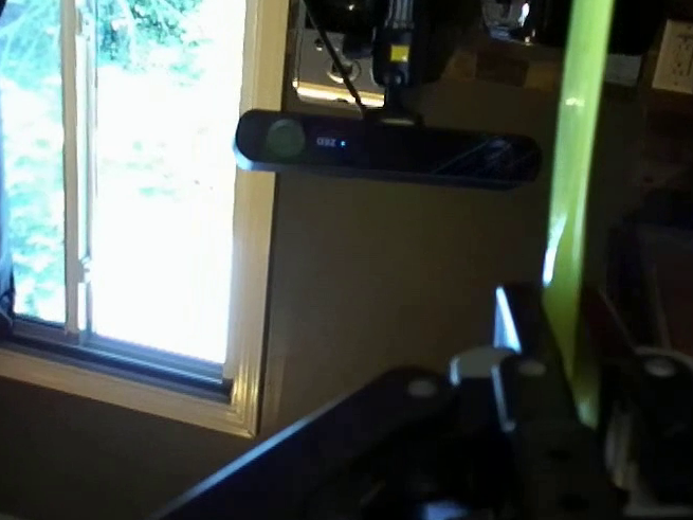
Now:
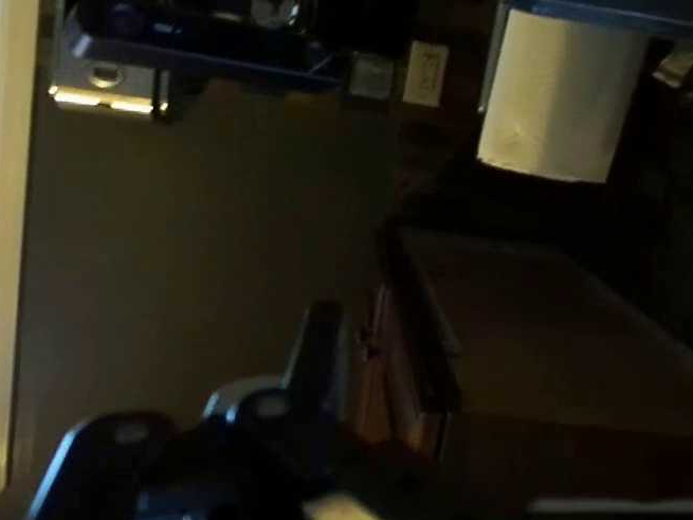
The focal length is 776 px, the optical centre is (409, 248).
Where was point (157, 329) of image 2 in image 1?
[388, 309]
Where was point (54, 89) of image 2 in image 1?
[296, 83]
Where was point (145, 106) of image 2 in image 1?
[379, 100]
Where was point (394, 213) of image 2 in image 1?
[634, 208]
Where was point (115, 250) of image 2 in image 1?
[352, 231]
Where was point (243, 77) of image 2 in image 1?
[418, 179]
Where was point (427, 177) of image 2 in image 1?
[676, 171]
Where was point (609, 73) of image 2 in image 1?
out of view
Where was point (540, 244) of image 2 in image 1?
out of view
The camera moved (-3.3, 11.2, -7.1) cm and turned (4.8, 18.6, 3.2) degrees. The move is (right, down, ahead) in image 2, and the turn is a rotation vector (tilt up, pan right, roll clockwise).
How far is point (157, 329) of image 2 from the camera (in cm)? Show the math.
Same point in image 1: (388, 309)
Lens distortion: small
With the camera's turn undone = (388, 309) rotated by (-4.8, -18.6, -3.2) degrees = (128, 390)
Disparity in y = 390 - 329 = 61 px
Pixels from centre = 390 - 248 = 142 px
Depth = (focal length * move down - pixels from centre * move ahead) / disparity = (776 * 11.2 - 142 * (-7.1)) / 61 = (8691.2 - (-1008.2)) / 61 = 9699.4 / 61 = 159.0 cm
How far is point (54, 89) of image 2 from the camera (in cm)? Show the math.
Same point in image 1: (296, 83)
Lens distortion: small
With the camera's turn undone = (296, 83) rotated by (-4.8, -18.6, -3.2) degrees = (11, 151)
Disparity in y = 151 - 89 = 62 px
Pixels from centre = 151 - 248 = -97 px
Depth = (focal length * move down - pixels from centre * move ahead) / disparity = (776 * 11.2 - (-97) * (-7.1)) / 62 = (8691.2 - 688.7) / 62 = 8002.5 / 62 = 129.1 cm
